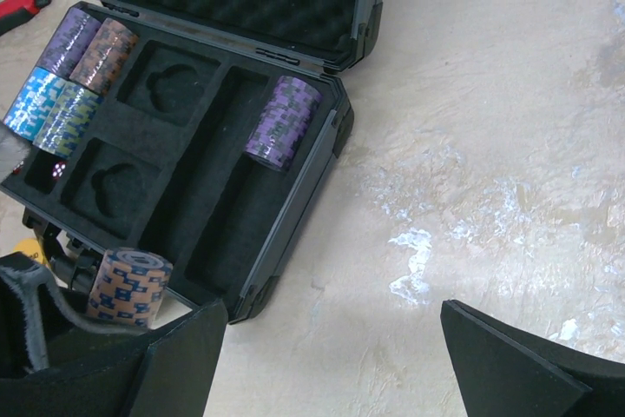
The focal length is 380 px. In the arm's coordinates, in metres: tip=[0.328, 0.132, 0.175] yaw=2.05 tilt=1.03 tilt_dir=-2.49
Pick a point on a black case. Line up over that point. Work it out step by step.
Black case: pixel (162, 191)
Spot straight below the gripper: (391, 312)
Offset right in the picture ≈ -0.177 m
Offset up in the picture ≈ 0.098 m
Picture right, in the arm's axes = (cos(yaw), sin(yaw)) = (cos(2.05), sin(2.05)) = (-0.461, 0.887)
Picture up, in the arm's axes = (-sin(yaw), cos(yaw)) = (-0.887, -0.461)
Move = offset right * picture right + offset up * picture up = -0.177 * (-0.461, 0.887) + 0.098 * (-0.887, -0.461) = (-0.005, -0.202) m
Target = tip + move = (0.328, 0.132) + (-0.005, -0.202) = (0.323, -0.070) m
Distance to move = sqrt((-0.005)^2 + (-0.202)^2) = 0.202 m
Lined up to begin with (within 0.02 m)? 0.202 >= 0.02, so no
